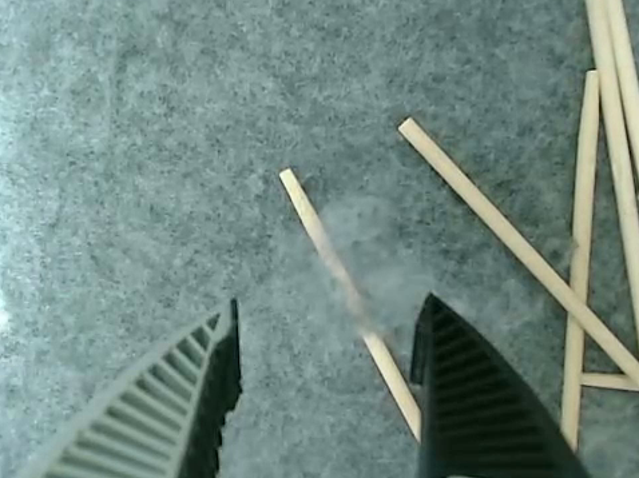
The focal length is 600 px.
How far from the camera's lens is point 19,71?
178mm

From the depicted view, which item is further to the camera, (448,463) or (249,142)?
(249,142)

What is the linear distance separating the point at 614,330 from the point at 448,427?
0.421 feet

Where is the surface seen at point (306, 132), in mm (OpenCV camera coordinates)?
(-4, -33, 185)

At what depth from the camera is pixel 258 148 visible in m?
0.18

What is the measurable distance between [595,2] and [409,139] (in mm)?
68

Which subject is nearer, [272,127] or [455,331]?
[455,331]

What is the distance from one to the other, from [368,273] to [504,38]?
0.08 m

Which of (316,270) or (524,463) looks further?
(316,270)

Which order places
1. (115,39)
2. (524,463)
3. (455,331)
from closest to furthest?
(524,463)
(455,331)
(115,39)

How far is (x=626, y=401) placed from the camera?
0.667 feet

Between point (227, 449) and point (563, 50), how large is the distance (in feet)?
0.54

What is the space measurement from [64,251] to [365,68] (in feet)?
0.35

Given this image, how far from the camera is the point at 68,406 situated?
0.19 meters

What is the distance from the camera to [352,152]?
18.7cm

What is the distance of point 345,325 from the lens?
0.19 m

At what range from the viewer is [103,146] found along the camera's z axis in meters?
0.18

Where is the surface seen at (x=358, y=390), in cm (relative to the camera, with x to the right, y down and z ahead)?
(1.3, 5.0, 19.8)

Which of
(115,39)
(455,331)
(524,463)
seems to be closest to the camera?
(524,463)

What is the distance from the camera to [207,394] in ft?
0.33

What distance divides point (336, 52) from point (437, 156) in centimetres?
4.4

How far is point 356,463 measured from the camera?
7.92 inches

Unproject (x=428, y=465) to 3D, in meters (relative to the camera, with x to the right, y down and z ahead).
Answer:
(0.016, 0.034, 0.091)
